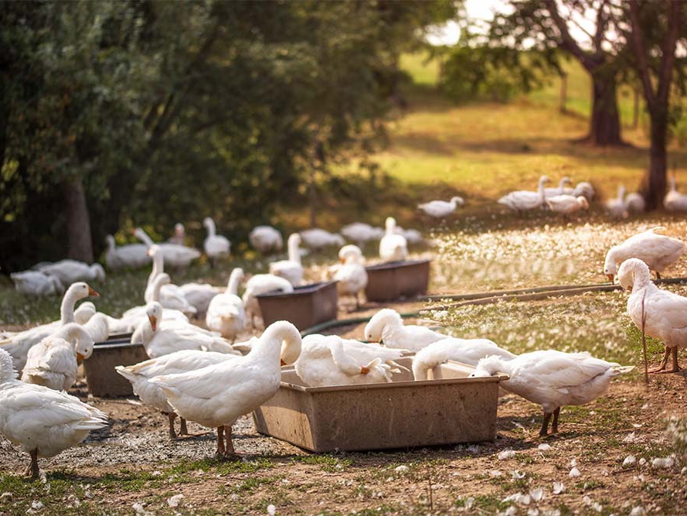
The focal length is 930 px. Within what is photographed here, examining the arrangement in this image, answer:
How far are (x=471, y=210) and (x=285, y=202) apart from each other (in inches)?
750

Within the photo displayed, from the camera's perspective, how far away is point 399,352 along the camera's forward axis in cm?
905

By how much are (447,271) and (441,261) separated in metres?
0.21

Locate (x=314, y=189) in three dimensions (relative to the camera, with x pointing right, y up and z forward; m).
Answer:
(-0.93, 2.15, 29.47)

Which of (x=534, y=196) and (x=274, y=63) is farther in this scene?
(x=274, y=63)

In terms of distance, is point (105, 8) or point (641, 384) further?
point (105, 8)

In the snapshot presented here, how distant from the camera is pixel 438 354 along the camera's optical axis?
8619 millimetres

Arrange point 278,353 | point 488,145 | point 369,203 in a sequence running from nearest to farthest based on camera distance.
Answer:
1. point 278,353
2. point 488,145
3. point 369,203

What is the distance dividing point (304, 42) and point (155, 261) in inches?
546

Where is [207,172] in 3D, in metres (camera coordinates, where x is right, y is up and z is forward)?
(-3.91, 2.45, 26.81)

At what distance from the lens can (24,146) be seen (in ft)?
65.3

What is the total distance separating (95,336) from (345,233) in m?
15.8

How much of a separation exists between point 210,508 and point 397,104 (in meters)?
40.3

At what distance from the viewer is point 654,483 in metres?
6.30

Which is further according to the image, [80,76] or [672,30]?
[80,76]

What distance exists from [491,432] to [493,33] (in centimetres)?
736

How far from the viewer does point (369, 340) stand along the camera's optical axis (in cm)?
1048

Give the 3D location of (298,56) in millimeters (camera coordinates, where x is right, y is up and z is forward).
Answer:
(-1280, 5758, 26638)

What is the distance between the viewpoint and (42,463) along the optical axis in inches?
316

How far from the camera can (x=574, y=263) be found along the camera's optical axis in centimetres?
955

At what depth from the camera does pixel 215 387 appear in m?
7.69

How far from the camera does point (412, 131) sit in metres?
33.4

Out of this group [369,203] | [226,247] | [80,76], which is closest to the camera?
[80,76]
